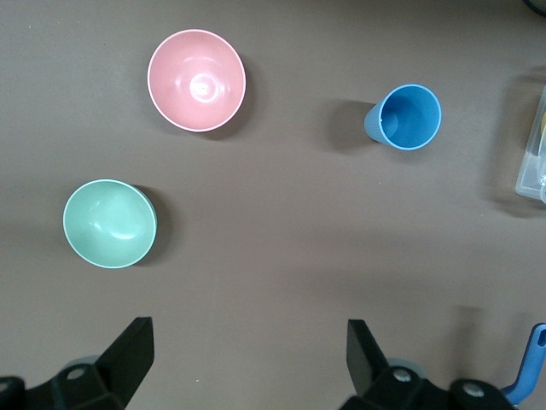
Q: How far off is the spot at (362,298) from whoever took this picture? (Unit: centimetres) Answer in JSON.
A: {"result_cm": 57.6}
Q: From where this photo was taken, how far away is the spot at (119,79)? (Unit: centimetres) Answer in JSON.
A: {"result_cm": 50.2}
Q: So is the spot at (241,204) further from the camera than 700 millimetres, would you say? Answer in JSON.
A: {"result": false}
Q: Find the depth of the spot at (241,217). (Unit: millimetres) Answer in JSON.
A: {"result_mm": 545}
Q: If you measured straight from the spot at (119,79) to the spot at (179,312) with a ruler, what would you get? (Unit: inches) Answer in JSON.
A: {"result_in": 15.4}
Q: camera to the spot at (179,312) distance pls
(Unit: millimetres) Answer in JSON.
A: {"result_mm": 569}
